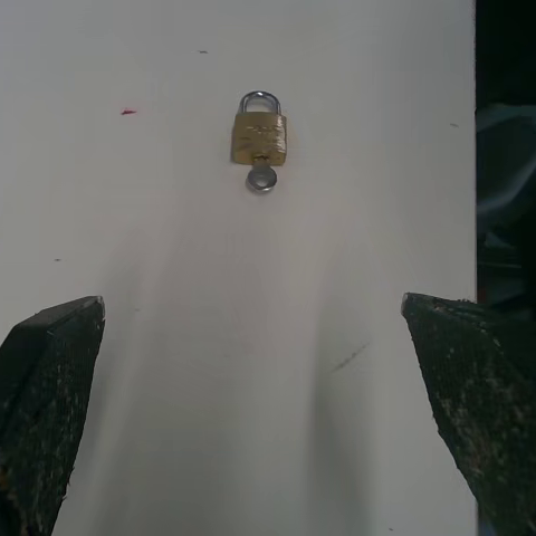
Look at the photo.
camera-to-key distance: 18 cm
